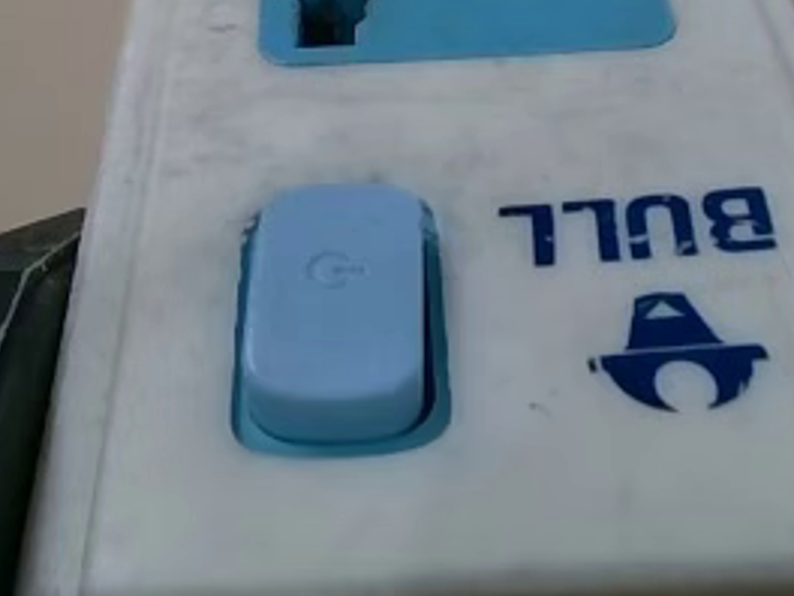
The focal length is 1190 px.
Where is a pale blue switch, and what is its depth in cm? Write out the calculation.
Location: (338, 257)
Edges: (245, 313), (425, 313)
Size in the image = 425 - 245 = 180 px
True size ≈ 1.0 cm
Distance = focal length * true size / size in the image = 1190 * 1.0 / 180 = 6.6 cm
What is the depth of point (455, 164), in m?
0.080
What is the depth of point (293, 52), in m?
0.090
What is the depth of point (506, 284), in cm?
7.2
